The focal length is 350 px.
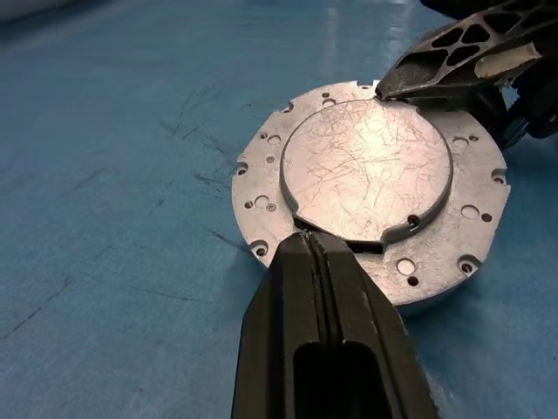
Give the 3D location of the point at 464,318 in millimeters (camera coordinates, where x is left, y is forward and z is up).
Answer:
(-65, 120, -37)

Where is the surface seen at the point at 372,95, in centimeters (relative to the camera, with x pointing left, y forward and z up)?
(-3.8, 13.9, 4.8)

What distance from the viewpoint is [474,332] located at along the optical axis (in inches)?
4.54

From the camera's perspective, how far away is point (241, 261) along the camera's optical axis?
0.472ft

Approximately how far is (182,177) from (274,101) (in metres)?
0.099

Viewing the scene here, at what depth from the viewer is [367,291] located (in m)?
0.072

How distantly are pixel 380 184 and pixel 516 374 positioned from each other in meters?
0.071

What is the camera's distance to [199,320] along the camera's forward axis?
125 millimetres

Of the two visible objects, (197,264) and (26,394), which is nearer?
(26,394)

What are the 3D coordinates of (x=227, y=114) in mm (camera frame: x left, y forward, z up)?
(36, 237, 68)

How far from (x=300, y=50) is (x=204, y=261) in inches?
10.00

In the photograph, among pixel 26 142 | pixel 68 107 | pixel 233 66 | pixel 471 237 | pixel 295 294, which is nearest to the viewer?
pixel 295 294

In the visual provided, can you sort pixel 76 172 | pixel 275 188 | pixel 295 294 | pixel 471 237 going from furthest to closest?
1. pixel 76 172
2. pixel 275 188
3. pixel 471 237
4. pixel 295 294

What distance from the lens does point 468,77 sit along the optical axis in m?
0.132

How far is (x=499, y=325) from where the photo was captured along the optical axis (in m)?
0.116

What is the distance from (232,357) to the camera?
4.50 inches

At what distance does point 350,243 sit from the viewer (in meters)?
0.105

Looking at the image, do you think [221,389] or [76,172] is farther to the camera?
[76,172]

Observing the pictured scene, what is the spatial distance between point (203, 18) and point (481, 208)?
42.9cm

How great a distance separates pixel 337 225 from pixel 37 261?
13.2 cm

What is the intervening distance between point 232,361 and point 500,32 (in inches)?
6.48

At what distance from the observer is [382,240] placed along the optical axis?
4.06 inches

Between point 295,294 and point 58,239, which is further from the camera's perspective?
point 58,239
